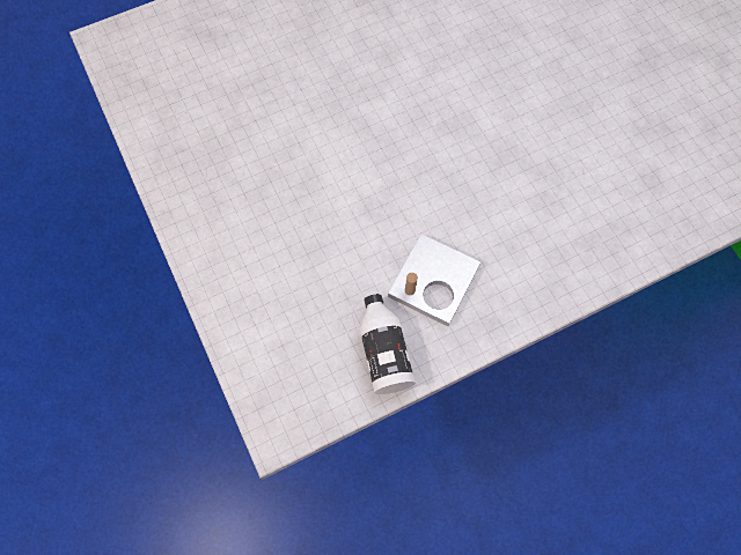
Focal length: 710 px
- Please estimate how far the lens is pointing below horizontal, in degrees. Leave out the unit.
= 69
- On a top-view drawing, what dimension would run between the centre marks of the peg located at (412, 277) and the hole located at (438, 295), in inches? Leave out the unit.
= 2
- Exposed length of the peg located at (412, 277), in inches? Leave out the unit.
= 2
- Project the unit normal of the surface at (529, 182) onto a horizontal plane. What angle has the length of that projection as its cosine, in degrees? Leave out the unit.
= 90
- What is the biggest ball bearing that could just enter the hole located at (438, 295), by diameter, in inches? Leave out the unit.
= 2
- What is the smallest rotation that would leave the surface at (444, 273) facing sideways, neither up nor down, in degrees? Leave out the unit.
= 90
